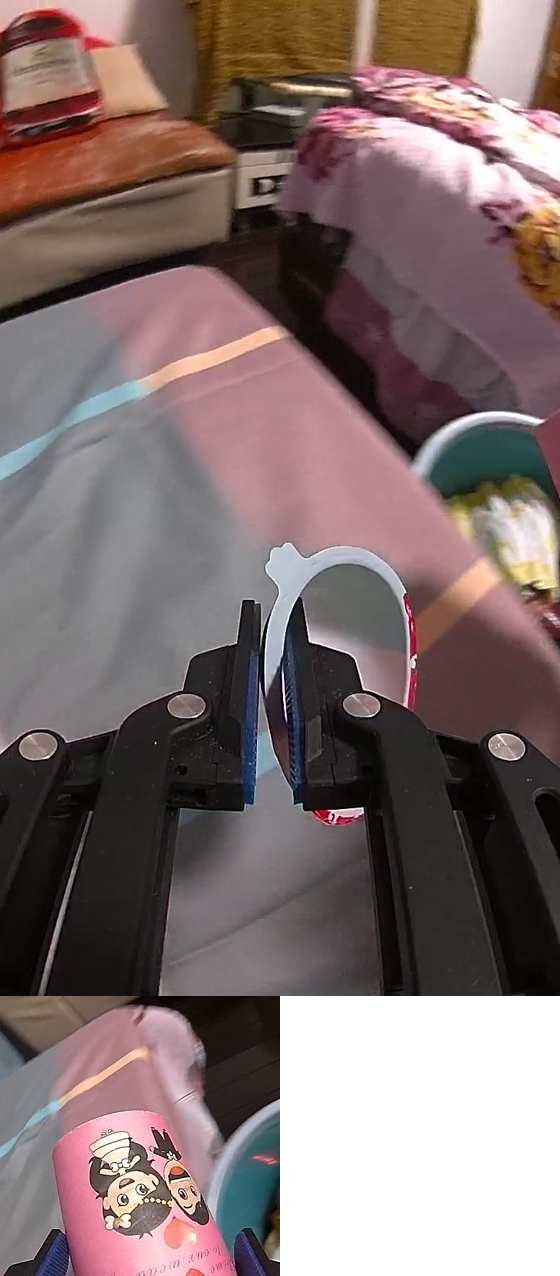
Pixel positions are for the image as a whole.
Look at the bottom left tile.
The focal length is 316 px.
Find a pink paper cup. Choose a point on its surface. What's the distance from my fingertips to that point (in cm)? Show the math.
Where the fingertips would meet: at (154, 1243), depth ≈ 12.9 cm
Pink paper cup: at (151, 1235), depth ≈ 9.3 cm
Ahead = object depth - fingertip depth = 9.3 - 12.9 = -3.6 cm
Right of the fingertips ≈ -0.1 cm
Down from the fingertips ≈ -1.3 cm
Straight-line distance = sqrt(ahead^2 + right^2 + down^2) = sqrt((-3.6)^2 + (-0.1)^2 + (-1.3)^2) = 3.8 cm
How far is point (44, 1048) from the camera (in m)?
1.16
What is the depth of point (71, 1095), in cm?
34.6
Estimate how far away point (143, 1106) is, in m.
0.29
